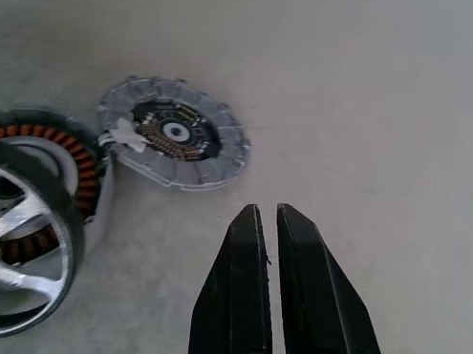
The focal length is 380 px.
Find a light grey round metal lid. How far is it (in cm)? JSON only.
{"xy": [192, 148], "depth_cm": 22.7}
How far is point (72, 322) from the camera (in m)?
0.17
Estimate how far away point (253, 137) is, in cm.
25.8
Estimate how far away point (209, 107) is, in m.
0.26
